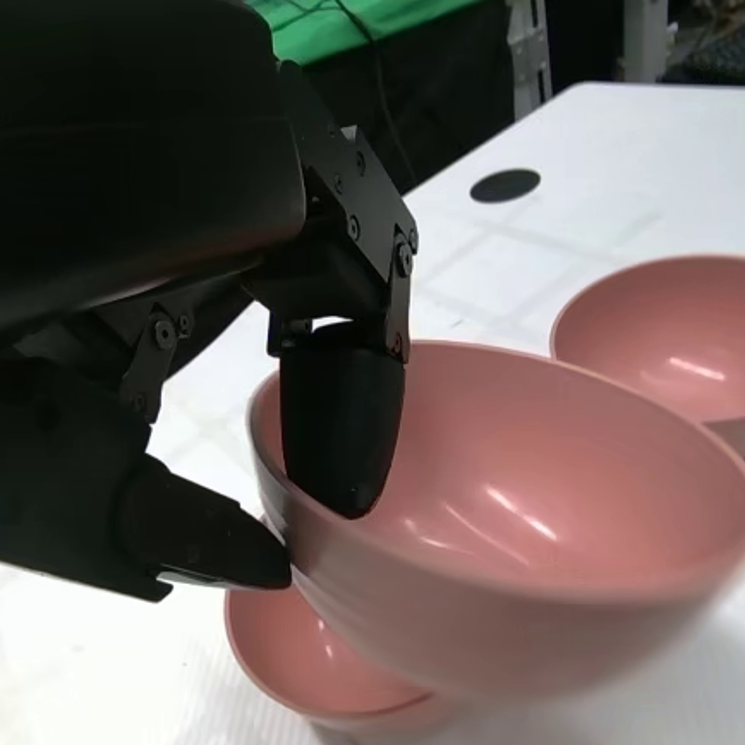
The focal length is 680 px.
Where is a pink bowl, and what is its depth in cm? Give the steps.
Pixel: (292, 656)
Edge pixels: (227, 600), (398, 730)
Apparent span = sqrt((398 - 227)^2 + (730 - 600)^2) = 215 px
Physical span: about 8.4 cm
Distance from the camera = focal length * physical span / apparent span = 680 * 8.4 / 215 = 26.6 cm
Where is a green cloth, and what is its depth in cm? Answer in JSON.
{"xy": [311, 33], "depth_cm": 85.0}
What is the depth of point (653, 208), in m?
0.483
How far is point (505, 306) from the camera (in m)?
0.456
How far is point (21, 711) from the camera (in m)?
0.340
